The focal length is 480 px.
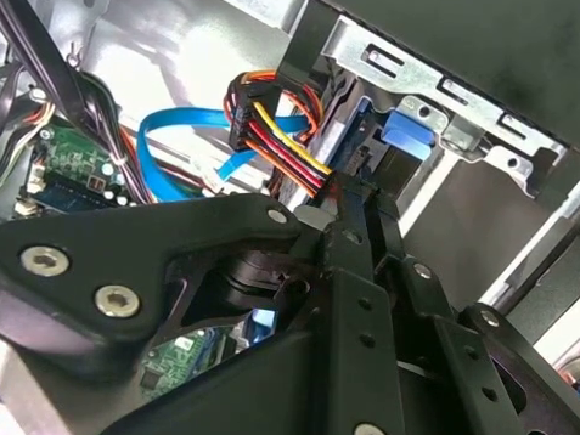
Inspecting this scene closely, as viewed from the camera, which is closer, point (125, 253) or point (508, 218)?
point (125, 253)

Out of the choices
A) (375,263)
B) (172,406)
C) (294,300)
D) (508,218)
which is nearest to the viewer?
(172,406)

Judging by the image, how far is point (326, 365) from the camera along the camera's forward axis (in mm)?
77

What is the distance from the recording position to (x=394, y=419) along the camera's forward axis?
70 mm

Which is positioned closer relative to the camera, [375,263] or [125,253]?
[125,253]

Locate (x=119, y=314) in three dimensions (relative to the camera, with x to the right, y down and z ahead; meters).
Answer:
(-0.025, 0.014, 0.072)

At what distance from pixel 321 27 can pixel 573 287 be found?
125 mm

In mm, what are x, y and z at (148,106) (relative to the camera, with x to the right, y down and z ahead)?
(-94, -74, 332)

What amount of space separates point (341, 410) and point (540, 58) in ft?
0.38

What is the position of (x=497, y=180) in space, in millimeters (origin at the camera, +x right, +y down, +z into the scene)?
(107, -19, 240)

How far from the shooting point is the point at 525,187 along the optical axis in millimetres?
167

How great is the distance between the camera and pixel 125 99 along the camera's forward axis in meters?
0.33

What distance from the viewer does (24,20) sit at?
7.31 inches

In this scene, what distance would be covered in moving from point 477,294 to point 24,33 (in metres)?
0.20

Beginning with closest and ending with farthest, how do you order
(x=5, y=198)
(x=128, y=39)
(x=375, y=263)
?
(x=375, y=263) < (x=128, y=39) < (x=5, y=198)

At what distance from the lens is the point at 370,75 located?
14.4 cm

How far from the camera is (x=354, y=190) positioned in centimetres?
15.4

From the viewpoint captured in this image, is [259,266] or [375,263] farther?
[375,263]

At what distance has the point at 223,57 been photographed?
31.3cm

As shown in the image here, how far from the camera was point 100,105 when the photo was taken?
254 mm

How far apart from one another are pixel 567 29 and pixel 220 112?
0.13 meters

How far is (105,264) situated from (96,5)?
21.2 cm
